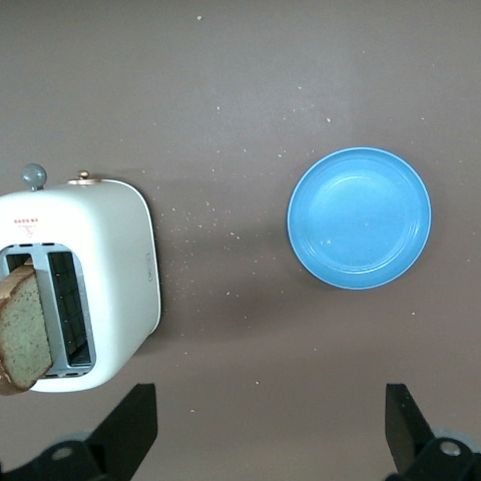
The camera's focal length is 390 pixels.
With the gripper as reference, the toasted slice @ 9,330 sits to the left.
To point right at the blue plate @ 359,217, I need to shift 3.8 inches to the right and 2.6 inches up.
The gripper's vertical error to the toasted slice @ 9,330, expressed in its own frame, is 1.3 inches down.
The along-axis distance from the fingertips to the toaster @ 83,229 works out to 9.0 inches.
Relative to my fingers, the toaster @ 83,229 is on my left.
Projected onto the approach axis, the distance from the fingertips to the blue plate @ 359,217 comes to 15.5 inches.
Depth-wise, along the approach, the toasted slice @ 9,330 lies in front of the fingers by 7.2 inches.
